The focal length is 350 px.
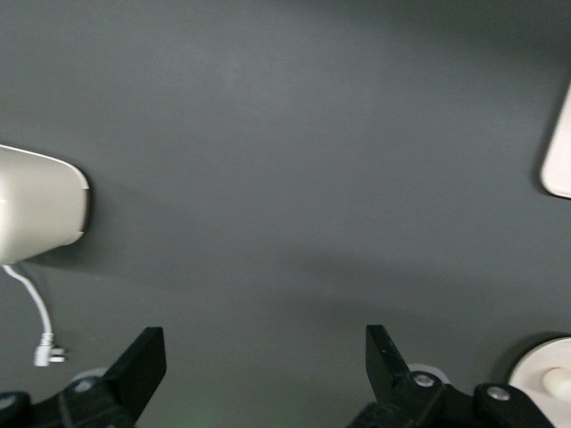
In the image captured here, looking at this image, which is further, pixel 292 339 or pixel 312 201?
pixel 292 339

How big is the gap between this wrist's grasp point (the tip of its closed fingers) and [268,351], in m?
0.452

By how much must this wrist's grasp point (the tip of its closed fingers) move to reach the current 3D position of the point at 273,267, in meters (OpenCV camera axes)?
(-0.013, 0.017, 0.392)

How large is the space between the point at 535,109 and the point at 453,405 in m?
0.546

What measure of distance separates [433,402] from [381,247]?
46.1 cm

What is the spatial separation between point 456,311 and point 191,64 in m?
0.564

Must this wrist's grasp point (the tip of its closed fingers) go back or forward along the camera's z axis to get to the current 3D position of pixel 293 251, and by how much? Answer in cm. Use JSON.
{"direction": "forward", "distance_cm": 38.6}

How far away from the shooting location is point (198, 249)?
556 millimetres

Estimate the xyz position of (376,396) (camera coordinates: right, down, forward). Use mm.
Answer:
(34, 68, 130)

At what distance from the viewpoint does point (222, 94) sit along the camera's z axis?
51.1 centimetres

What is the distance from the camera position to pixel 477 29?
481 millimetres

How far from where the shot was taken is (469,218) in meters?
0.530

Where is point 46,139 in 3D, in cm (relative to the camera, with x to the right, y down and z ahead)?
(-37.5, -12.2, 53.3)

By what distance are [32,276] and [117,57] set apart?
1.270 feet

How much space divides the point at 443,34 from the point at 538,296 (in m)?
0.431

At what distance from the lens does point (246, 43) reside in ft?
1.629

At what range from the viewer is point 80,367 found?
0.605 metres

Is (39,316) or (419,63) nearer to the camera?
(419,63)

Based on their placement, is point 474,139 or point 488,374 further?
point 488,374

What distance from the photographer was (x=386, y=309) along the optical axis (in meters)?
0.563

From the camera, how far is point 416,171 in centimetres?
52.0

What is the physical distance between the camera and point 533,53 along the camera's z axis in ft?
1.586

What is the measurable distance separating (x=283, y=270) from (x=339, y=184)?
0.537ft

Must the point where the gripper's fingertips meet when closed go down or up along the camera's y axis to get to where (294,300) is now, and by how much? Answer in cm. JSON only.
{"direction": "down", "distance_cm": 7.2}

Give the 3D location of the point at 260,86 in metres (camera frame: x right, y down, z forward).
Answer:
(-0.040, -0.194, 0.507)
